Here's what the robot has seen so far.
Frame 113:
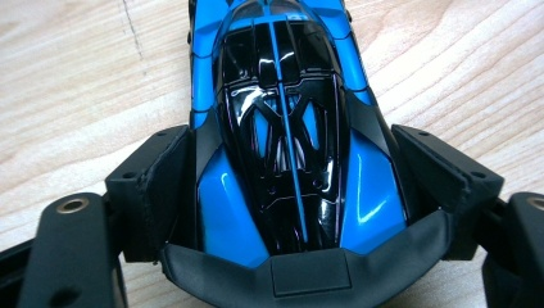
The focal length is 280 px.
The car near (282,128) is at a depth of eight centimetres.
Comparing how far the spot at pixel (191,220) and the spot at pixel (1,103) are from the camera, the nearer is the spot at pixel (191,220).
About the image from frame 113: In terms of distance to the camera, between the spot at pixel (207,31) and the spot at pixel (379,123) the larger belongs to the spot at pixel (207,31).
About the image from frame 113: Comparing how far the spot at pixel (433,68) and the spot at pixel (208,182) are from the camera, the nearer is the spot at pixel (208,182).
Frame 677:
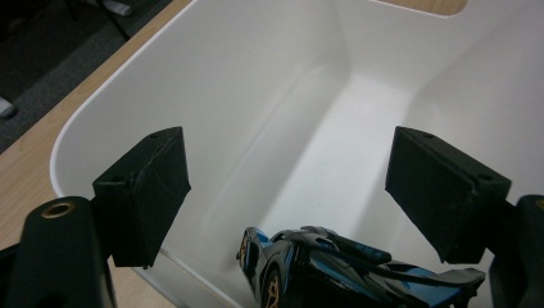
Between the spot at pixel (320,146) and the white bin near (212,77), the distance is twelve centimetres.
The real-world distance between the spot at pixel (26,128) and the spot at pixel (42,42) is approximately sixty centimetres.
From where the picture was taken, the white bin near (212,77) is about twenty-one centimetres away.
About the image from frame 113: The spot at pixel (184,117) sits twelve centimetres from the camera.
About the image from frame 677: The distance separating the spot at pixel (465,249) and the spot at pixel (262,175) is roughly twenty centimetres.
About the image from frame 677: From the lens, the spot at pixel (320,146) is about twenty-eight centimetres away.
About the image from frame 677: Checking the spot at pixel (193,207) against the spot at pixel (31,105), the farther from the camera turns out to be the spot at pixel (31,105).
